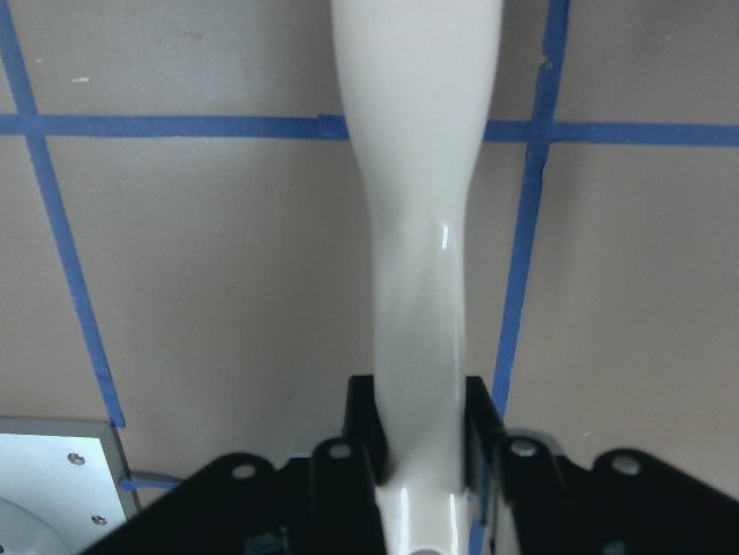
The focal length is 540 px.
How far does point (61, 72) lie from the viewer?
0.796 ft

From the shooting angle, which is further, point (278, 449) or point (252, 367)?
point (278, 449)

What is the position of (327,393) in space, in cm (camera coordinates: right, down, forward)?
(-3.1, 7.1, 32.6)

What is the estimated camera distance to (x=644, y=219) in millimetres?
264

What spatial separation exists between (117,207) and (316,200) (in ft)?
0.335

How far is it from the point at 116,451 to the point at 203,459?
0.188 ft

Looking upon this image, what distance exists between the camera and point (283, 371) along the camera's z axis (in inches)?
12.58

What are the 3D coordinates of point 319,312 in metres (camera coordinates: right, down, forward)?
(-0.033, 0.020, 0.298)

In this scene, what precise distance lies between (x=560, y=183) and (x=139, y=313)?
23.6cm

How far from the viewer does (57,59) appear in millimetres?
240

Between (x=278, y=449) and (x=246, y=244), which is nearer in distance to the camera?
(x=246, y=244)

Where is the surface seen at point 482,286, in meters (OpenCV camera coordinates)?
(0.055, 0.005, 0.286)

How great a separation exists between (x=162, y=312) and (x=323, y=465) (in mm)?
231

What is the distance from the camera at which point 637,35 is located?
22.6cm

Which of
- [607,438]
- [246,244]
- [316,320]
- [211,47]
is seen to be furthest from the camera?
[607,438]

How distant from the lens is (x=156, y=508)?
9.2cm

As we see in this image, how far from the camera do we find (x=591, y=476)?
0.103 m

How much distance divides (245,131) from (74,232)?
11.0cm

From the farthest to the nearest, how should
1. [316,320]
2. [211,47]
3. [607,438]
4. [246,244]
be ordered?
1. [607,438]
2. [316,320]
3. [246,244]
4. [211,47]

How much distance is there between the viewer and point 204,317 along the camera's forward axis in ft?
0.995

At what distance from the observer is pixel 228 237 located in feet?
0.915

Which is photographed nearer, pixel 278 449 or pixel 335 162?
pixel 335 162

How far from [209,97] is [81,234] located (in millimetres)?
105
